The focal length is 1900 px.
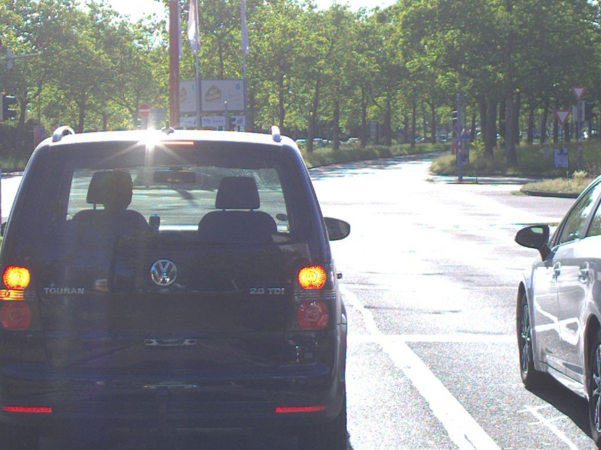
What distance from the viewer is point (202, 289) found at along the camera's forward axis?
8.46m

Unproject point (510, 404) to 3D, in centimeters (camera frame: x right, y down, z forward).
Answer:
(127, 108, 1166)

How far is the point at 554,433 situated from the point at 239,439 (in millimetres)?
2372

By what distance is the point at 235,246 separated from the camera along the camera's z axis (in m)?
8.50

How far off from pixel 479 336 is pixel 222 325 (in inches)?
298

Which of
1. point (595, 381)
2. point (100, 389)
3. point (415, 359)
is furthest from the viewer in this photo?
point (415, 359)

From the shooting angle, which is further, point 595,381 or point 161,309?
point 595,381

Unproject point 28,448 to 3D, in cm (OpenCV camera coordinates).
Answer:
(-128, 104, 890)

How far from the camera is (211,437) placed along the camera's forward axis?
8725 mm

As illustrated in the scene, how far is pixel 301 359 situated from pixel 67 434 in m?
1.21

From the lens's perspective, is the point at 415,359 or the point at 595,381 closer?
the point at 595,381

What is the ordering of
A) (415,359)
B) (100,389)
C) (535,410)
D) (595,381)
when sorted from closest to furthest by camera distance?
(100,389) → (595,381) → (535,410) → (415,359)

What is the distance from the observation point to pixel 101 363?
8525mm

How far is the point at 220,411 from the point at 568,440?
8.60 ft

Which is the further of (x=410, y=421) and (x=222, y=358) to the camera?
(x=410, y=421)

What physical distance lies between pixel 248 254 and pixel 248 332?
1.15 ft

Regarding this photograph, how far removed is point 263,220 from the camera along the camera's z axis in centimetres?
863

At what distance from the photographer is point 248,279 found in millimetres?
8488

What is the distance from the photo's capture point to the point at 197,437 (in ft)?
28.7

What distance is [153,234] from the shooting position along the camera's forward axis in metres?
10.3

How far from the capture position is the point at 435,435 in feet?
34.1

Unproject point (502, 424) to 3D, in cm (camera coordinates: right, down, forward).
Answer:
(114, 112, 1080)

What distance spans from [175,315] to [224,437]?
0.64 meters
